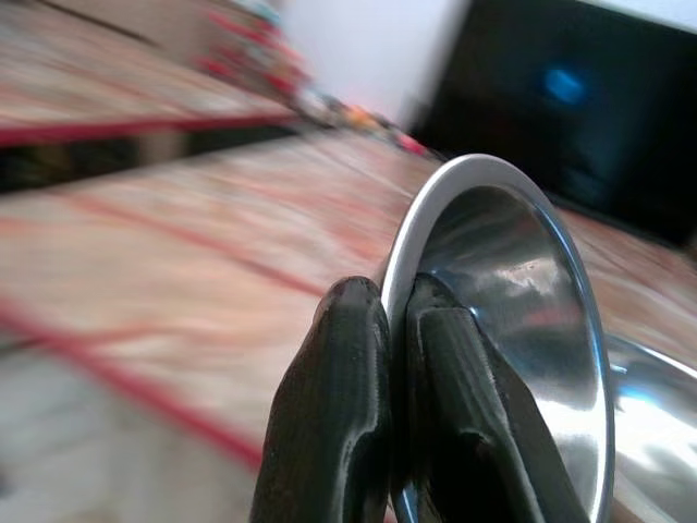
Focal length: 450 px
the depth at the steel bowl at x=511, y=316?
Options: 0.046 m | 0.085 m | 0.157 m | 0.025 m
0.157 m
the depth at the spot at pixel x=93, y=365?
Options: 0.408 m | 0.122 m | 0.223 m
0.223 m
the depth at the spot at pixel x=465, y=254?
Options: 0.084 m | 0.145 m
0.145 m
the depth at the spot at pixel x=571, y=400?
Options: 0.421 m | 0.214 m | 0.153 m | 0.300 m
0.153 m
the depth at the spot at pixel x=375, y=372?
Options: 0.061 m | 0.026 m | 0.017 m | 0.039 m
0.061 m
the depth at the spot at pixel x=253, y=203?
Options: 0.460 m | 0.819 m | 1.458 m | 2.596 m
0.460 m
